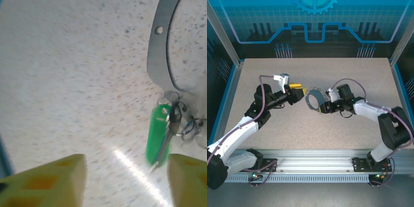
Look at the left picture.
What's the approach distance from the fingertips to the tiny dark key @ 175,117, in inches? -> About 2.6 inches.
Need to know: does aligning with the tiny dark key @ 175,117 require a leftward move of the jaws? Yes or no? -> no
